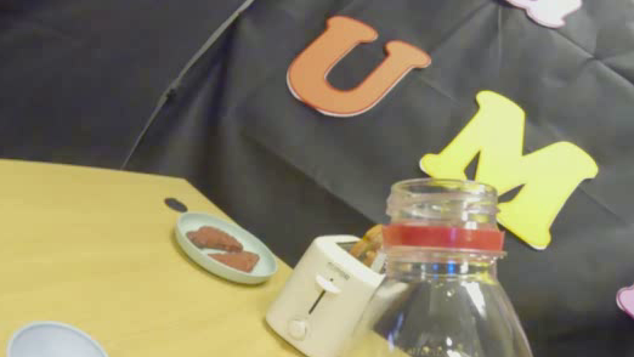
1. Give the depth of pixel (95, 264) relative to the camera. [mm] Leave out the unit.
495
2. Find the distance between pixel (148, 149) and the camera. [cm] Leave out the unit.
116.3
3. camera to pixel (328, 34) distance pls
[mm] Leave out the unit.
1063
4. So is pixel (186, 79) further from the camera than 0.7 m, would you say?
Yes.
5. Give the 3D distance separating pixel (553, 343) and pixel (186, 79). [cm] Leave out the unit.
130.9
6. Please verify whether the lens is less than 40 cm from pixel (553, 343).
No.
